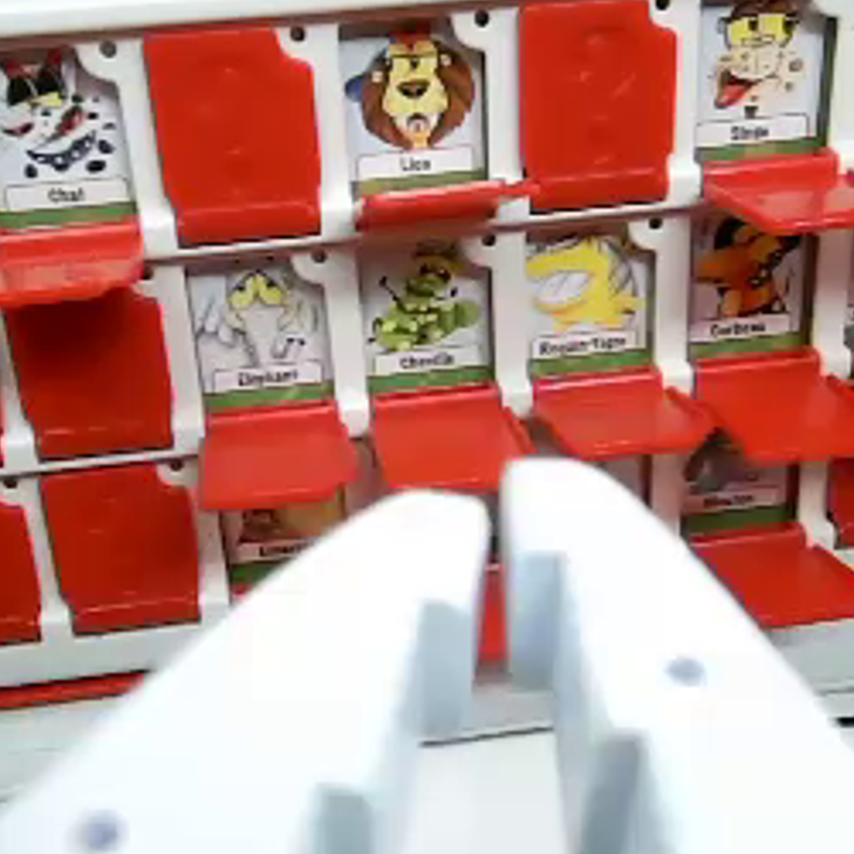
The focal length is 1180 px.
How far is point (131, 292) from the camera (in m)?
0.21
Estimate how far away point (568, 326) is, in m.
0.23
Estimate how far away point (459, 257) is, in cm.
22.4
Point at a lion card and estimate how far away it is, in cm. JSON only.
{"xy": [411, 83], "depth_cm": 21.0}
